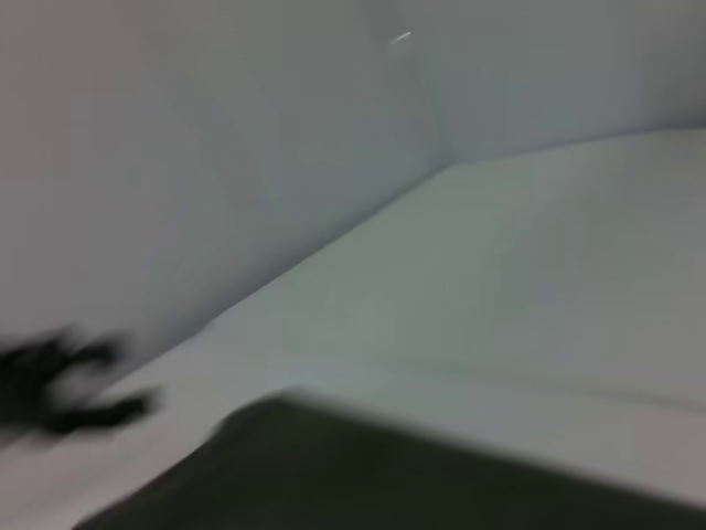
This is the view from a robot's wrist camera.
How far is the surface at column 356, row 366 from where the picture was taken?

It's 62.1 cm away.

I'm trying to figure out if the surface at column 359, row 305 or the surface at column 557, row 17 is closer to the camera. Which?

I'd say the surface at column 359, row 305.

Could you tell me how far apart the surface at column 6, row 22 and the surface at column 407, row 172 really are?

About 67.2 cm.

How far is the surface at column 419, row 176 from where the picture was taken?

Close to 123.0 cm.

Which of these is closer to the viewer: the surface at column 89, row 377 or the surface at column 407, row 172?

It's the surface at column 89, row 377.

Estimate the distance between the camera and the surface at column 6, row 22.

Somewhere near 78.1 cm.

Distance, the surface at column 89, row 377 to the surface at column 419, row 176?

My estimate is 66.9 cm.

